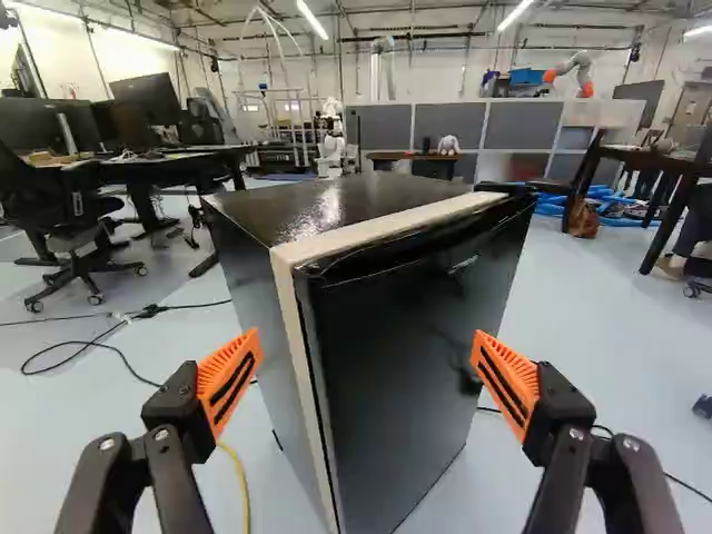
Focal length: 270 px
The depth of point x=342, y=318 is 26.1 centimeters.
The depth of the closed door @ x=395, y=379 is 37.7 centimeters.
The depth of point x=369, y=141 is 327.9 centimeters.
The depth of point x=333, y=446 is 34.5 centimeters.
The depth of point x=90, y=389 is 104.0 centimeters.
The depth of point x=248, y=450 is 84.8 centimeters.
